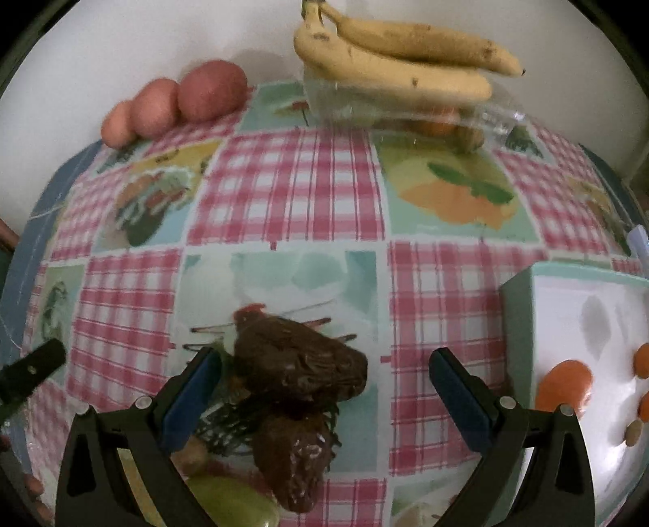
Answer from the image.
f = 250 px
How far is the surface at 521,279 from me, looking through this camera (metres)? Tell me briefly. 0.09 meters from the camera.
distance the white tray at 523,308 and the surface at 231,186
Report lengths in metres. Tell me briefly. 0.19 meters
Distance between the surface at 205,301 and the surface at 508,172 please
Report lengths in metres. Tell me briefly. 0.25 meters or so.
